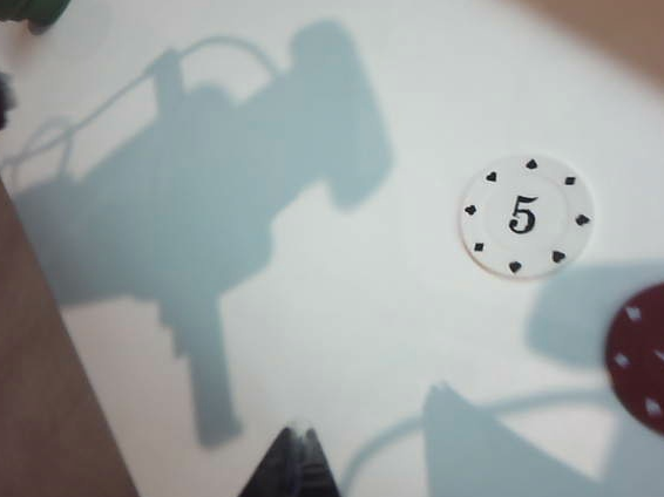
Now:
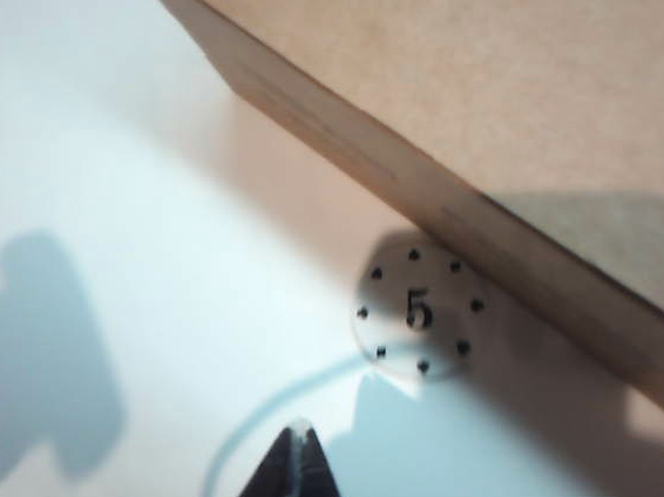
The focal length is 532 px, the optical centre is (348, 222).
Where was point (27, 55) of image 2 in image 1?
out of view
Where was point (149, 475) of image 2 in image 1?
[411, 207]
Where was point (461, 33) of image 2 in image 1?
out of view
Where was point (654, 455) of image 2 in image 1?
out of view
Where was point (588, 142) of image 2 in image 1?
out of view
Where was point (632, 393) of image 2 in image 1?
out of view
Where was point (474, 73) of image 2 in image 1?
out of view
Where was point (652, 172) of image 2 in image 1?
out of view
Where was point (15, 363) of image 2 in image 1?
[300, 122]
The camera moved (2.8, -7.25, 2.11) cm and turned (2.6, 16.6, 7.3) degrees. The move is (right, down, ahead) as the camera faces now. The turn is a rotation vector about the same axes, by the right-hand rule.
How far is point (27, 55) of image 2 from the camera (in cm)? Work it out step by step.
Match in image 1: out of view, so can't triangulate
Estimated depth ≈ 21.4 cm
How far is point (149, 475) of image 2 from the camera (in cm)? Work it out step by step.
Match in image 1: (411, 207)
Lens distortion: small
Without the rotation = (411, 207) rotated by (-2.6, -16.6, -7.3) degrees = (255, 233)
Parallax in y = 233 - 475 = -242 px
Pixels from centre = 233 - 222 = 11 px
Depth = (focal length · move down - pixels from centre · move ahead) / parallax = (532 · (-7.25) - 11 · 2.11) / (-242) = (-3857 - 23.21) / (-242) = -3880.21 / (-242) = 16.0 cm
